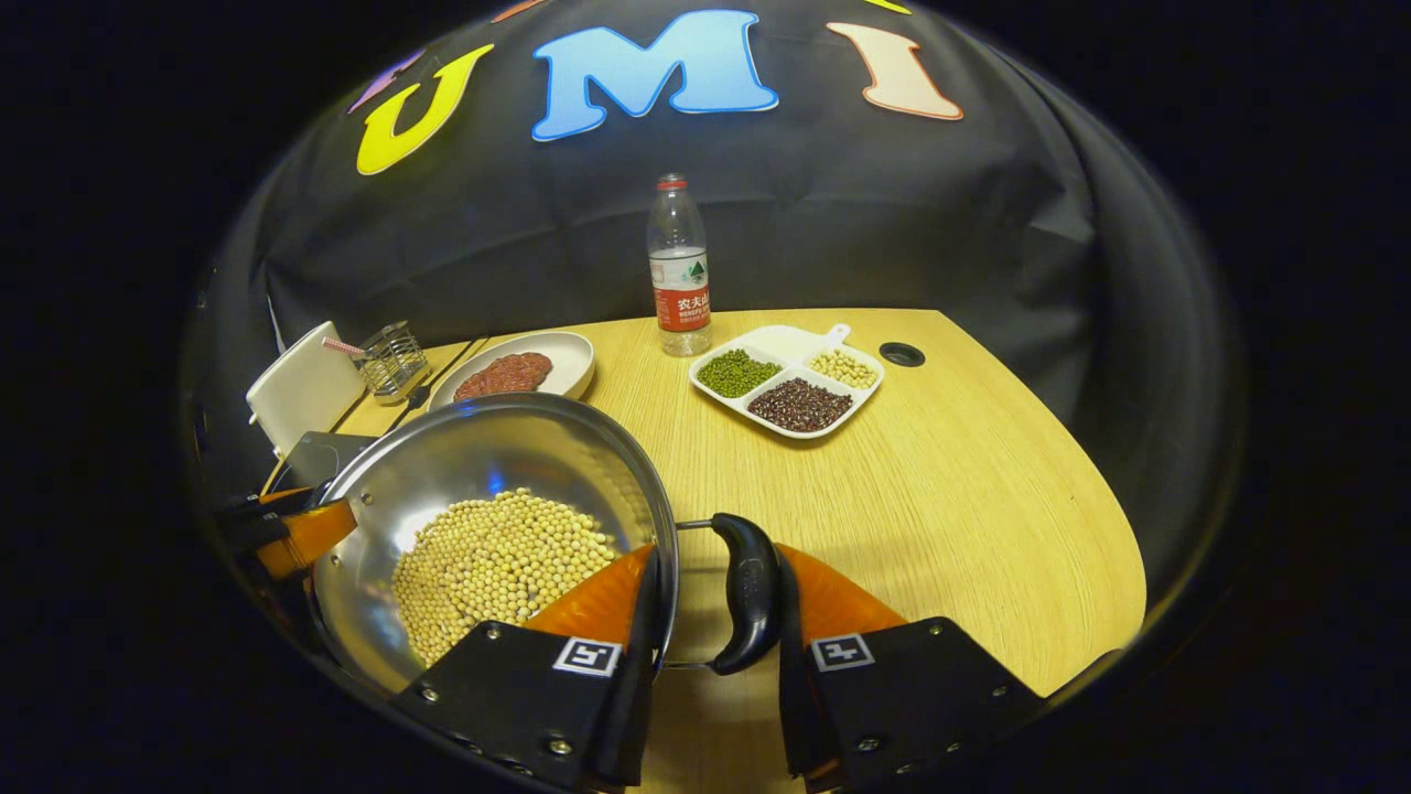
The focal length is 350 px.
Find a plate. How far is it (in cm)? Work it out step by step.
Pixel: (786, 345)
Endpoints: (692, 383), (882, 380)
Apparent span = √((882 - 692)² + (383 - 380)²) = 190 px
Physical span ≈ 17.9 cm
Depth = focal length × physical span / apparent span = 350 × 17.9 / 190 = 33.0 cm
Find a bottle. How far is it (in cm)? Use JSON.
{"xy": [674, 224], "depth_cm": 30.7}
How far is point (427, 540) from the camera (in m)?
0.18
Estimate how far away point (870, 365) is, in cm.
32.1
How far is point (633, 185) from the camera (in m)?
0.38
